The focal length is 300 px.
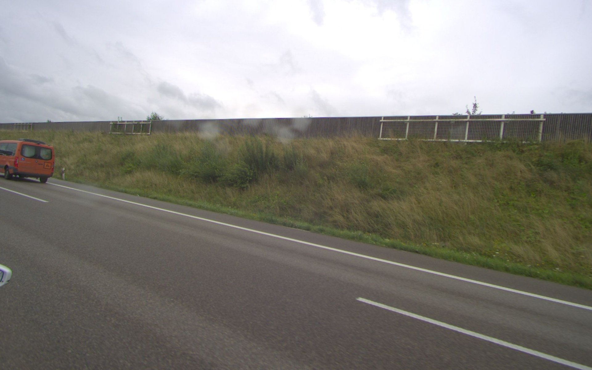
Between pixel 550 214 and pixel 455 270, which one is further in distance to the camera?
pixel 550 214

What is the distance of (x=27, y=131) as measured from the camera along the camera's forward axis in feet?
198

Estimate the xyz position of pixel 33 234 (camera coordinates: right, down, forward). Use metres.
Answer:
(-5.31, 0.79, 6.11)

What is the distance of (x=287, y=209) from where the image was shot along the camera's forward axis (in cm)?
1831

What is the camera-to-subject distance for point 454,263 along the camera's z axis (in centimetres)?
977

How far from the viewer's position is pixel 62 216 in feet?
28.2

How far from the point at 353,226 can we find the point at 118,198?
42.0 ft

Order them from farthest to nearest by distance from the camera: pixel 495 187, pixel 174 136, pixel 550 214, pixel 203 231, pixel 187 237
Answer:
pixel 174 136 > pixel 495 187 > pixel 550 214 > pixel 203 231 > pixel 187 237

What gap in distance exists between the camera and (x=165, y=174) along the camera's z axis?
27.2 metres

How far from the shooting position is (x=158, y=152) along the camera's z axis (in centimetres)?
3049

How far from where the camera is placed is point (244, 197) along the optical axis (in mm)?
20680

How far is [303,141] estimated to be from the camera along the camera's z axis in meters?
25.9

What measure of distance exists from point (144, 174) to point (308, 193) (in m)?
16.8

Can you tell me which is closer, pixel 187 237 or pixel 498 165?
pixel 187 237

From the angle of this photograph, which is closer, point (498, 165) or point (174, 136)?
point (498, 165)

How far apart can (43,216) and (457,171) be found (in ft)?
63.0

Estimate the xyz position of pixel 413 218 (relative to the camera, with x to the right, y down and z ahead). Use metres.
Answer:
(5.84, 1.22, 15.36)

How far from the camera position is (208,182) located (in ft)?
76.5

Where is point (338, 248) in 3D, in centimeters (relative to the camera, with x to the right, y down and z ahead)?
(127, 167, 944)

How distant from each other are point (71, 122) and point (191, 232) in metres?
60.4

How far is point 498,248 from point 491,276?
4.60m

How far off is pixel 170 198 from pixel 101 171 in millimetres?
16780

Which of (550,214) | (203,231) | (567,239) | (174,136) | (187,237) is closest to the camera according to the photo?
(187,237)
